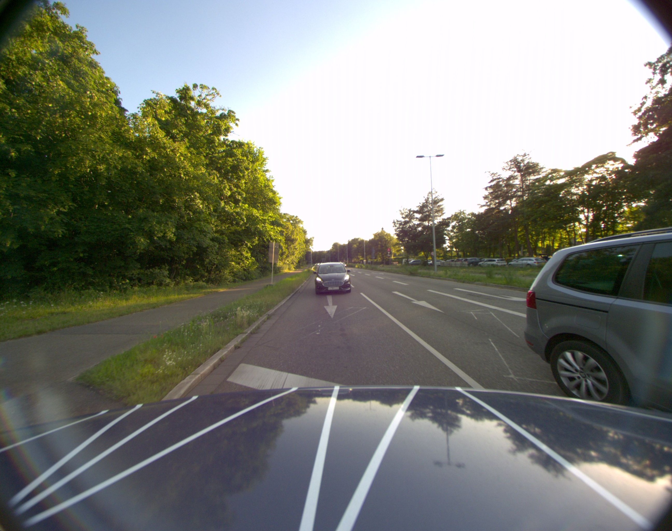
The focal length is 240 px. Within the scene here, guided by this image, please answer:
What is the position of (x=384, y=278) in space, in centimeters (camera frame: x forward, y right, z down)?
(2085, 420, 94)

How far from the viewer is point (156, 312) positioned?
8501mm

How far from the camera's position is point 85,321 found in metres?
6.87

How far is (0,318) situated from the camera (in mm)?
6343

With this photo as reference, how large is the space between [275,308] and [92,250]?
9237mm

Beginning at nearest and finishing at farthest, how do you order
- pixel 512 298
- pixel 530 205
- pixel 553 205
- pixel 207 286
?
pixel 512 298 → pixel 207 286 → pixel 553 205 → pixel 530 205

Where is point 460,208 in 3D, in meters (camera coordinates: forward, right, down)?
(71.21, 37.14, -17.86)

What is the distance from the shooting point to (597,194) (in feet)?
106

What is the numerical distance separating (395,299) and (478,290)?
15.3 ft

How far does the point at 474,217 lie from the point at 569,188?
21.7 meters

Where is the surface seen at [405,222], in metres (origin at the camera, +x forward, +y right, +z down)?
(47.66, 13.67, -9.16)

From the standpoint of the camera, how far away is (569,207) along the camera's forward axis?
122 feet

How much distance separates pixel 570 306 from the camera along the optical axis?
2468 millimetres

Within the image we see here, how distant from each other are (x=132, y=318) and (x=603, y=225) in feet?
177

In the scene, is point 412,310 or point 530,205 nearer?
point 412,310

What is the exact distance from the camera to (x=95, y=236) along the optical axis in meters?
9.73

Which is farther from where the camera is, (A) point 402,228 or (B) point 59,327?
(A) point 402,228

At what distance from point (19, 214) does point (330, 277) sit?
11.4 metres

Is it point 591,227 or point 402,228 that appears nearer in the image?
point 591,227

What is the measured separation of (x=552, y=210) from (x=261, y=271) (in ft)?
146

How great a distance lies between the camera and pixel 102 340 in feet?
17.9

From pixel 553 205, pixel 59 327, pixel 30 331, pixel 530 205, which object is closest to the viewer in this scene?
pixel 30 331

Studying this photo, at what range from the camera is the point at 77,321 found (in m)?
6.85
